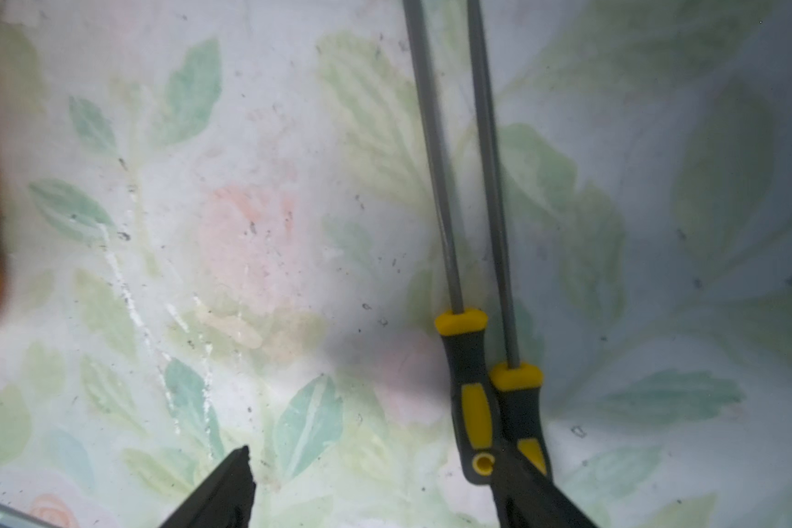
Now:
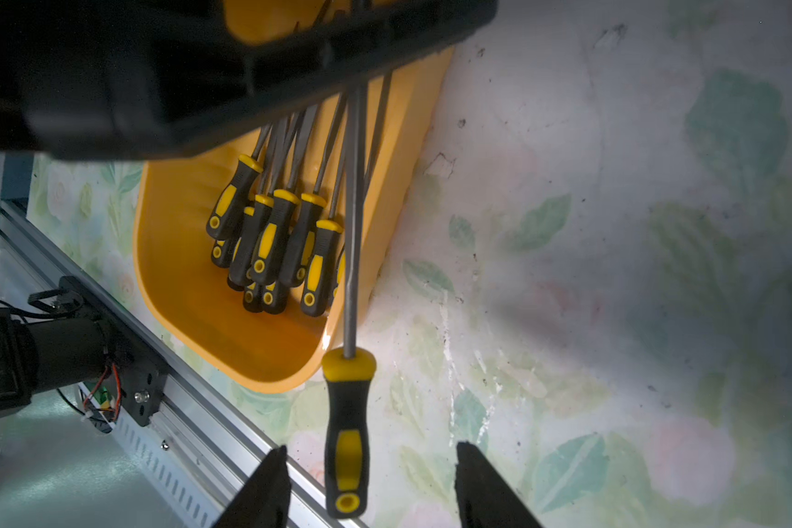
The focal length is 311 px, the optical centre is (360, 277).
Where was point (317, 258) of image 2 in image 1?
out of view
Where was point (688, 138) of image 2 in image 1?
out of view
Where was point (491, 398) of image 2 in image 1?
[204, 363]
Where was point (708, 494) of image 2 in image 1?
[435, 409]
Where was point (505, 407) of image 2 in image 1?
[223, 369]
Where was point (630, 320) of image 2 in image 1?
[327, 222]
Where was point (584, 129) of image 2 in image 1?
out of view
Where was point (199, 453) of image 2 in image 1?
out of view
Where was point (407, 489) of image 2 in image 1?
[149, 496]
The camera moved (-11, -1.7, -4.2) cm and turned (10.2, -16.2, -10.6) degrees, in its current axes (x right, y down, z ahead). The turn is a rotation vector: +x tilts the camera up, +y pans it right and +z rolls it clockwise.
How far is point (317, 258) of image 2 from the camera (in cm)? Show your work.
Match in image 1: out of view, so can't triangulate
Depth by eye ~ 20.2 cm
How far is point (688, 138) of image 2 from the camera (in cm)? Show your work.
Match in image 1: out of view, so can't triangulate
Depth by eye ~ 14.0 cm
